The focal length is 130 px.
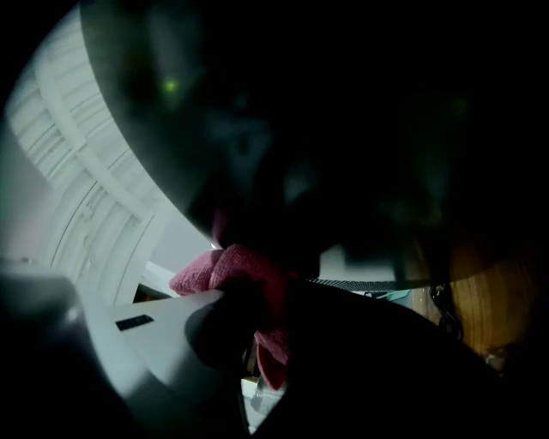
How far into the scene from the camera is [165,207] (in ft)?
4.40

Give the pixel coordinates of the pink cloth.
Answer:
(244, 275)
